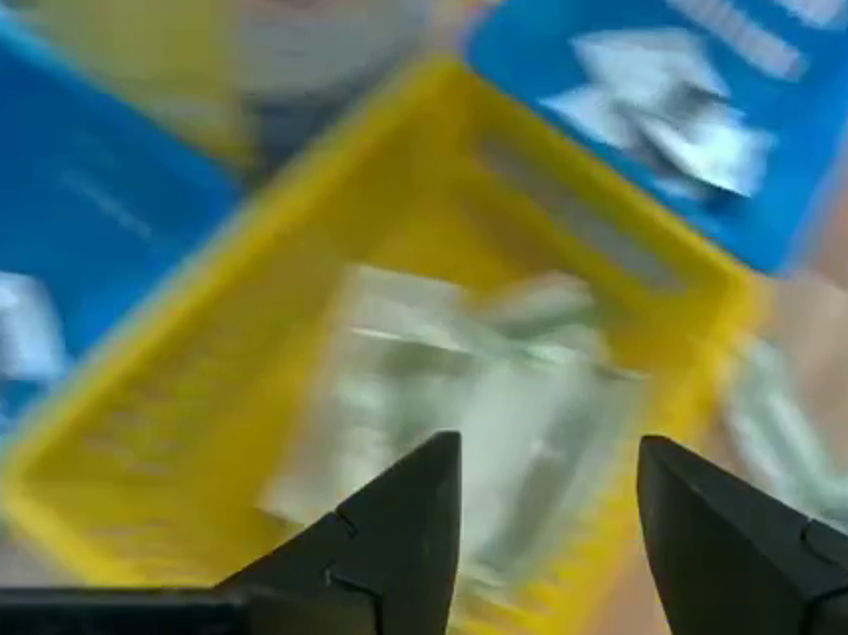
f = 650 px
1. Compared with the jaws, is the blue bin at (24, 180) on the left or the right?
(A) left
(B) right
A
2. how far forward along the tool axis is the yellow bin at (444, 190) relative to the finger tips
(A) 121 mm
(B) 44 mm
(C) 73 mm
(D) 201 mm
A
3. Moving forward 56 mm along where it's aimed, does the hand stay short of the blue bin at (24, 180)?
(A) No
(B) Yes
B
